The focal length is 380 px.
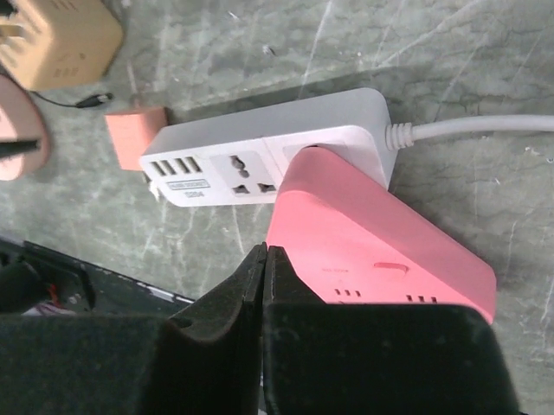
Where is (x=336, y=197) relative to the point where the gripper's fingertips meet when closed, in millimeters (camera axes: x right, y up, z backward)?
(31, 23, -25)

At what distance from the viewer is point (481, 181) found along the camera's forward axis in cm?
19.7

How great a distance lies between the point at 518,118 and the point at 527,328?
127 millimetres

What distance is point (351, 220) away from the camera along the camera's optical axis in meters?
0.173

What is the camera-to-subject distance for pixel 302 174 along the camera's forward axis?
0.177 metres

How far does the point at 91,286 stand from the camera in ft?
1.473

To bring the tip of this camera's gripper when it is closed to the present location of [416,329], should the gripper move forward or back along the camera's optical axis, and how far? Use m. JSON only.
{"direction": "back", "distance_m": 0.117}

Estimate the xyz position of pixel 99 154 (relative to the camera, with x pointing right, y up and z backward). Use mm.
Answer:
(-158, 48, -337)

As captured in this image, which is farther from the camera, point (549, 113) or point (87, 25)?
point (87, 25)

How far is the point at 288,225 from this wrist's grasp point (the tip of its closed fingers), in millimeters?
43

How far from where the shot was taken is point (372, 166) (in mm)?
181

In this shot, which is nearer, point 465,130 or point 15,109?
point 465,130

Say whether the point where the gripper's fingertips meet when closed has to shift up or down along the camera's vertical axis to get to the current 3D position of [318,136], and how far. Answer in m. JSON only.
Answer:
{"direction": "up", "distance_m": 0.053}

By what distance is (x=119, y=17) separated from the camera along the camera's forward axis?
263 mm

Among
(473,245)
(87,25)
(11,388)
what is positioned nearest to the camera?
(11,388)

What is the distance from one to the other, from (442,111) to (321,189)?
80mm

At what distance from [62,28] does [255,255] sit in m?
0.198

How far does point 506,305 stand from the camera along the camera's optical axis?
0.220 meters

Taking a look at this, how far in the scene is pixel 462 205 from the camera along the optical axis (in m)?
0.207

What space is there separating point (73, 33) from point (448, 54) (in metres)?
0.219

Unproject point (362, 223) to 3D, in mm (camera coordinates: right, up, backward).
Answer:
(40, -7, -175)

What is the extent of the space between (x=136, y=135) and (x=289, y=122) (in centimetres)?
12.7

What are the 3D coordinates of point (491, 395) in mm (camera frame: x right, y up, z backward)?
(17, -15, -29)

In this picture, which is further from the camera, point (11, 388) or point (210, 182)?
point (210, 182)

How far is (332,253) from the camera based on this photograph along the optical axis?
0.639 ft

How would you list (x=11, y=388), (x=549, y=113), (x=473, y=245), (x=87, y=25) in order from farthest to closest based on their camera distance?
(x=87, y=25), (x=473, y=245), (x=549, y=113), (x=11, y=388)

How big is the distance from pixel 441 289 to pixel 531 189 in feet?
0.225
